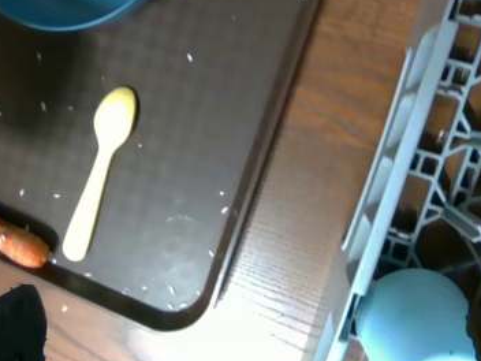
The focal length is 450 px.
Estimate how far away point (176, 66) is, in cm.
36.7
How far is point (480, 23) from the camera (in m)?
0.304
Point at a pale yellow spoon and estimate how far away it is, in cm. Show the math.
Pixel: (118, 108)
Edges: (68, 257), (124, 87)
Size in the image = √((124 − 68)² + (257 − 87)²) = 179 px
True size ≈ 16.2 cm
Depth = focal length × true size ÷ size in the image = 450 × 16.2 ÷ 179 = 40.7 cm
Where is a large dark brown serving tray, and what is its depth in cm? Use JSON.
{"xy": [202, 51], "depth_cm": 36.1}
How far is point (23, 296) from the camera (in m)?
0.088
